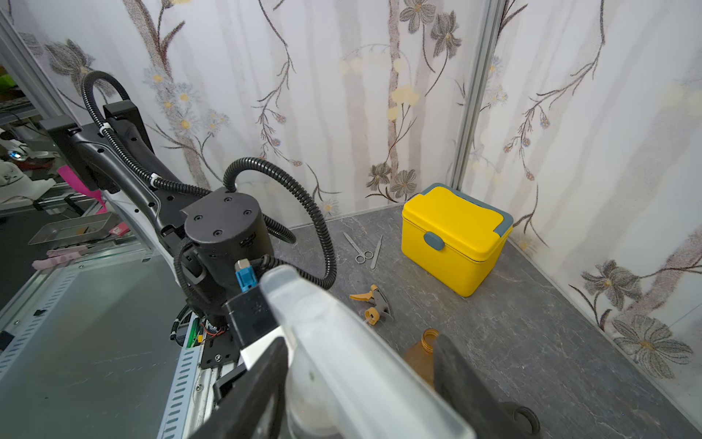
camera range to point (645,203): 0.437 metres
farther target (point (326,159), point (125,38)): point (326,159)
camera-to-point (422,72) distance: 0.685 metres
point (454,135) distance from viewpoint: 0.819 metres
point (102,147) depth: 0.300 metres
